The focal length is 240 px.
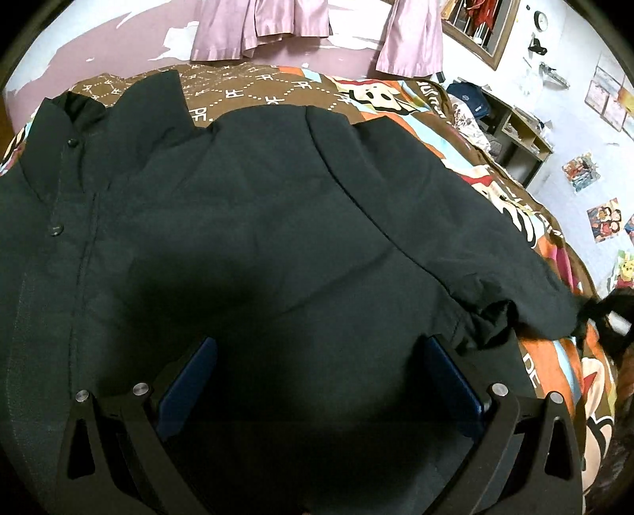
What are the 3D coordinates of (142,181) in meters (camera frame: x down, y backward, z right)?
(-0.060, -0.129, -0.124)

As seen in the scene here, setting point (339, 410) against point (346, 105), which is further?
point (346, 105)

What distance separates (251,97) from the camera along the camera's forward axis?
0.25 meters

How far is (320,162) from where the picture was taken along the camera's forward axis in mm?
156

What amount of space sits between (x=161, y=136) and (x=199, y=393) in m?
0.19

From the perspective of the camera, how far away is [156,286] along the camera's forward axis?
0.332 feet

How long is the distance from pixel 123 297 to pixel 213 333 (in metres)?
0.05

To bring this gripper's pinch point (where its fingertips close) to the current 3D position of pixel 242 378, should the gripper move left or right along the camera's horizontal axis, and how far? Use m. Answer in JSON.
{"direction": "left", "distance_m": 0.033}

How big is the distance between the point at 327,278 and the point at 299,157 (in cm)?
9.0

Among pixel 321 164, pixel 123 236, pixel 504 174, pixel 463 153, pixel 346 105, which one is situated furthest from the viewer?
pixel 504 174

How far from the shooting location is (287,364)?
0.10m

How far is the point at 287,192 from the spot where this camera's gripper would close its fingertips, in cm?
8.2

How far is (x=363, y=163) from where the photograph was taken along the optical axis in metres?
0.16

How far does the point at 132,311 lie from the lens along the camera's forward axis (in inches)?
3.62

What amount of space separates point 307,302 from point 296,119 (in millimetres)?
147

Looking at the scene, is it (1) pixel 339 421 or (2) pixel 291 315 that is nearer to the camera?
(1) pixel 339 421

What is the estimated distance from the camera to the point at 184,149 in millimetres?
146

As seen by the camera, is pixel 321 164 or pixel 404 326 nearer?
pixel 404 326

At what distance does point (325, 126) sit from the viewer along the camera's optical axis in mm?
168

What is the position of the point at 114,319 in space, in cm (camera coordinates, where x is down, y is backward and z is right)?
(2.5, -8.6, -10.0)

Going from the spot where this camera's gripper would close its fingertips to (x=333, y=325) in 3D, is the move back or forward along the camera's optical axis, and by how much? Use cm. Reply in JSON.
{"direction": "back", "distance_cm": 2.4}

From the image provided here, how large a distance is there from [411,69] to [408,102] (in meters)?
0.27

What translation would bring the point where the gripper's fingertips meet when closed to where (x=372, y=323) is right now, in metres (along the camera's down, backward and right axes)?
(-0.008, 0.019, 0.026)

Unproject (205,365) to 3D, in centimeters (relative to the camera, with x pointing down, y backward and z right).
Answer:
(4.1, -8.7, -4.7)

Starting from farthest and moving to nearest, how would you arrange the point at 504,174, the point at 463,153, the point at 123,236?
the point at 504,174, the point at 463,153, the point at 123,236

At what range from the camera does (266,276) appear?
114 millimetres

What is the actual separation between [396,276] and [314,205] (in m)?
0.06
